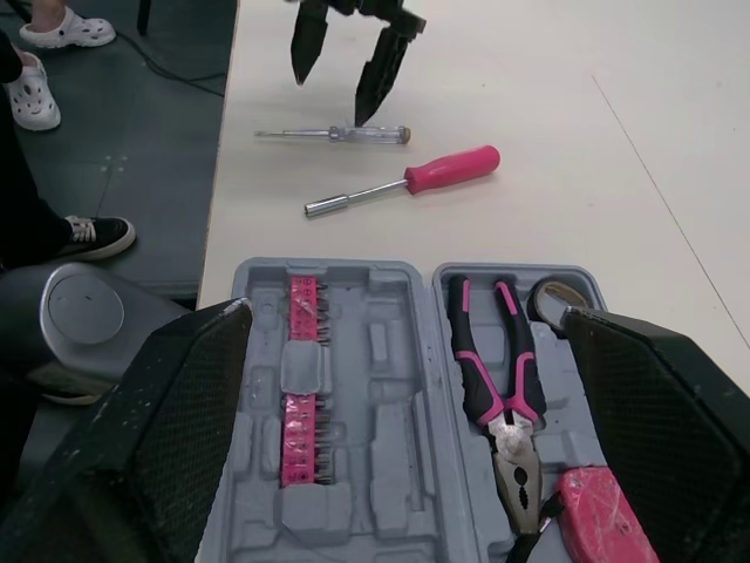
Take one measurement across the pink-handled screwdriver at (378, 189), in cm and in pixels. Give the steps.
Real size ≈ 17.2 cm
Edge pixels: (305, 209), (500, 156)
Apparent size = √((500 - 305)² + (209 - 156)²) = 202 px
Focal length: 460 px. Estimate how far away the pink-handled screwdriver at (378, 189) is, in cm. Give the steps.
Depth = focal length · real size / apparent size = 460 · 17.2 / 202 = 39.2 cm
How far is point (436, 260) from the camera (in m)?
0.34
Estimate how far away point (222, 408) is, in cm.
8.3
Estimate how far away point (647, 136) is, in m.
0.48
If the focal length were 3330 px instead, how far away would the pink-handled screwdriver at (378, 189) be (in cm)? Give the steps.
Depth = focal length · real size / apparent size = 3330 · 17.2 / 202 = 283.5 cm
